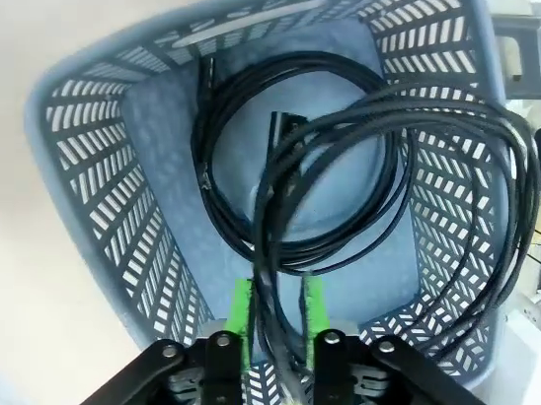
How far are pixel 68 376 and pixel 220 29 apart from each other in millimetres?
379

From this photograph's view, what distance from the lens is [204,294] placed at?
0.301 m

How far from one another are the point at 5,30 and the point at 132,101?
13.4cm

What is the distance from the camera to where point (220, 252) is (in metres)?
0.290

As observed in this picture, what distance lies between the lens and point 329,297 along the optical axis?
0.322 meters

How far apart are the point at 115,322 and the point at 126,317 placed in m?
0.173

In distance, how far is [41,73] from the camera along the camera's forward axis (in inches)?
8.73

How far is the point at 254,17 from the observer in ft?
0.513

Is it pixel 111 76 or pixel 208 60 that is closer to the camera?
pixel 111 76

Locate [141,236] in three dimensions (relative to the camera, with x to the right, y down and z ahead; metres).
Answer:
(-0.080, 0.021, 0.210)

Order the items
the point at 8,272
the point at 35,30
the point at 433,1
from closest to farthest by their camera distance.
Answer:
1. the point at 433,1
2. the point at 35,30
3. the point at 8,272

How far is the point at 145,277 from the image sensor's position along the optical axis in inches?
7.69

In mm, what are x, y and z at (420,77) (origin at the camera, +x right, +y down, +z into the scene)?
(99, -84, 213)

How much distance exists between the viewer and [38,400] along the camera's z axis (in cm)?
32.6

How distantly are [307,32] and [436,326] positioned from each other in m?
0.283

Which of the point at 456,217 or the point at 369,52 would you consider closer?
the point at 456,217

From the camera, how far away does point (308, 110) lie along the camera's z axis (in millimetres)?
262
